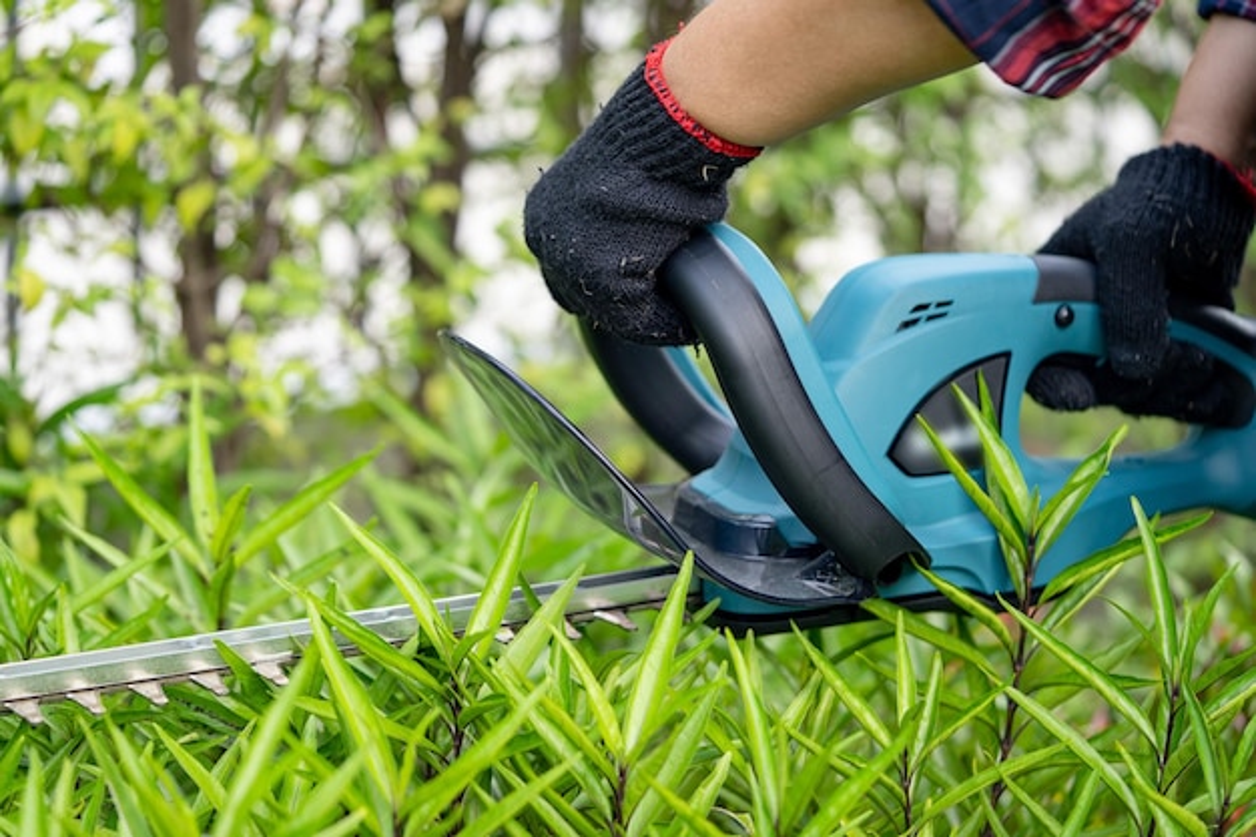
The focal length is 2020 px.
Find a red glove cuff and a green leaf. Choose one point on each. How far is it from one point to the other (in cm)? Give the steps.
Red glove cuff: pixel (685, 115), depth ≈ 83.2 cm
Green leaf: pixel (358, 721), depth ≈ 69.4 cm
Gap across the image ≈ 25.7 cm
Depth gap = 83.2 - 69.4 = 13.8 cm
Total distance = √(gap across the image² + depth gap²) = √(25.7² + 13.8²) = 29.2 cm
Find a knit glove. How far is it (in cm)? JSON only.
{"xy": [629, 207], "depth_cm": 85.1}
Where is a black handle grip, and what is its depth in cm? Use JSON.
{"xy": [781, 412], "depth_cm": 85.8}
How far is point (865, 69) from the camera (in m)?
0.801
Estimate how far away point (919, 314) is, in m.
0.906
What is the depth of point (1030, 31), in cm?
78.1
